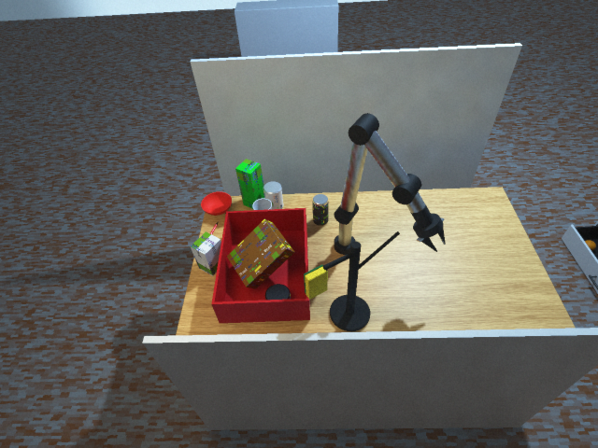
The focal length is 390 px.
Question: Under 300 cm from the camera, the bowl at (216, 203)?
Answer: yes

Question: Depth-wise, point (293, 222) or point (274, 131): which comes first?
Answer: point (293, 222)

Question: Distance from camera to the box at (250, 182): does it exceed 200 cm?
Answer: no

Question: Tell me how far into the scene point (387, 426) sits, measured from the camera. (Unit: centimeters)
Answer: roughly 159 cm

